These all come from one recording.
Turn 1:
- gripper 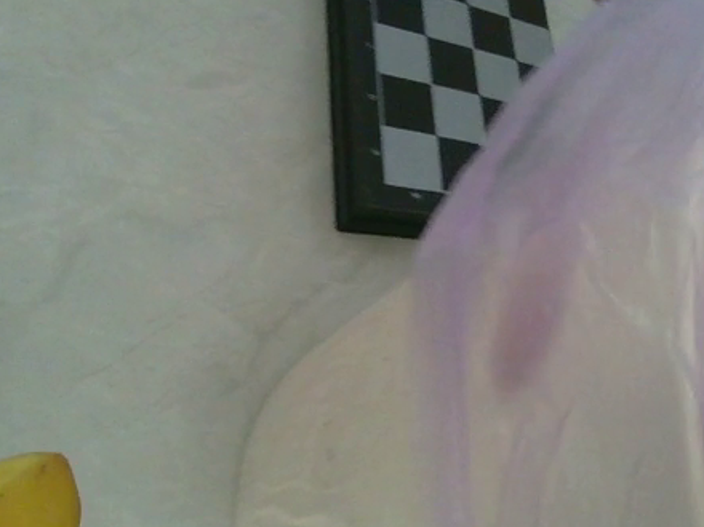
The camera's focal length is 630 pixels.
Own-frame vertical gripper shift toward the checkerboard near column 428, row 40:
up
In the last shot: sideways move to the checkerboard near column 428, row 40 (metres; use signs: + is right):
0.030
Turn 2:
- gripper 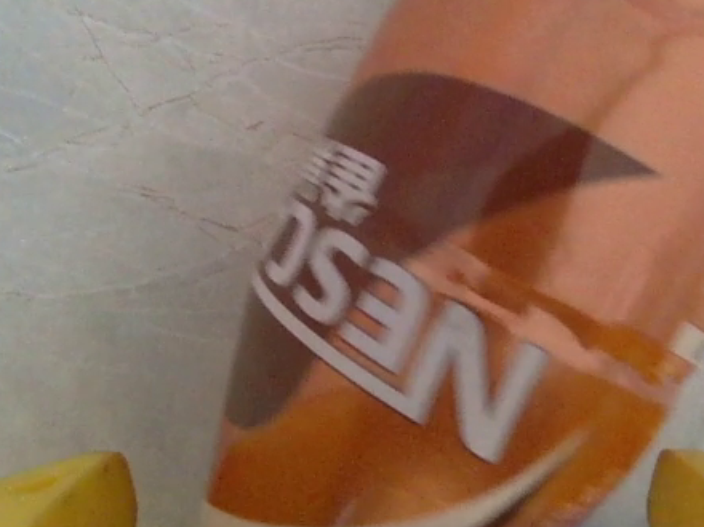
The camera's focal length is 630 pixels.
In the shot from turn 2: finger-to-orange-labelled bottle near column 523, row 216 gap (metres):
0.054
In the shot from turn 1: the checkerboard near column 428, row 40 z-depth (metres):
0.442
